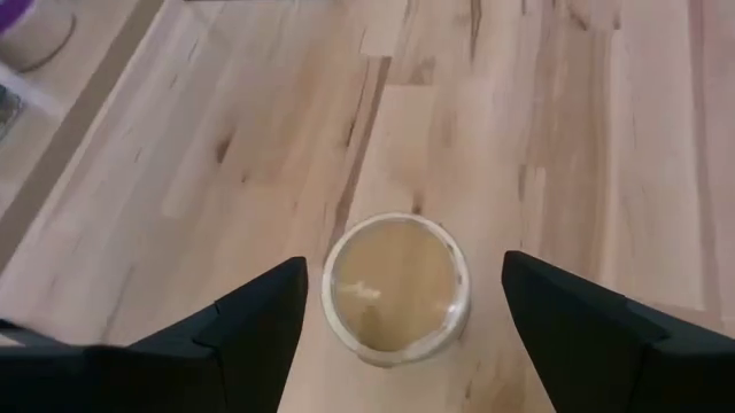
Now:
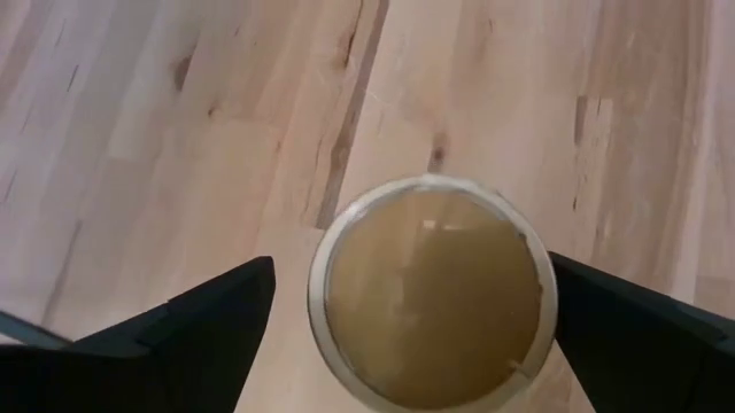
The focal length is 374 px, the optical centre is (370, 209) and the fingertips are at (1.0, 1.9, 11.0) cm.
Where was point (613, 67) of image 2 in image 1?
[544, 144]
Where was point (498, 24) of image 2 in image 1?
[461, 117]
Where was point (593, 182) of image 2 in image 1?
[534, 227]
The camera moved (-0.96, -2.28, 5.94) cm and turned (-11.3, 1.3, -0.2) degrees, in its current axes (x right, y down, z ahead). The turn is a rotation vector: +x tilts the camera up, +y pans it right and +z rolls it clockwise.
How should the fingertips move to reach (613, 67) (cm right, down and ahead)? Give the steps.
Match in image 1: (544, 144)
Lens distortion: small
Corrected for the turn = (544, 144) rotated by (11.3, -1.3, 0.2) degrees = (543, 66)
Disparity in x = 543 - 613 = -70 px
Pixels from centre = 543 - 370 = 173 px
Depth = (focal length * move right - pixels from centre * move ahead) / disparity = (374 * (-0.96) - 173 * 5.94) / (-70) = (-359.04 - 1027.62) / (-70) = -1386.66 / (-70) = 19.8 cm
Right of the camera: about 13.0 cm
Down from the camera: about -7.7 cm
Offset = (right, down, depth) - fingertips = (13.0, -7.7, 19.8) - (1.0, 1.9, 11.0) = (12.0, -9.6, 8.8) cm
Between the fingers? no
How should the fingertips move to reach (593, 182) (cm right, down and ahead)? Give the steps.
Match in image 1: (534, 227)
Lens distortion: small
Corrected for the turn = (534, 227) rotated by (11.3, -1.3, 0.2) degrees = (526, 154)
Disparity in x = 526 - 593 = -67 px
Pixels from centre = 526 - 370 = 156 px
Depth = (focal length * move right - pixels from centre * move ahead) / disparity = (374 * (-0.96) - 156 * 5.94) / (-67) = (-359.04 - 926.64) / (-67) = -1285.68 / (-67) = 19.2 cm
Right of the camera = (x - centre x) * depth / focal length = (593 - 370) * 19.2 / 374 = 11.4 cm
Down from the camera = (y - centre y) * depth / focal length = (182 - 209) * 19.2 / 374 = -1.4 cm
Offset = (right, down, depth) - fingertips = (11.4, -1.4, 19.2) - (1.0, 1.9, 11.0) = (10.4, -3.3, 8.2) cm
Between the fingers? no
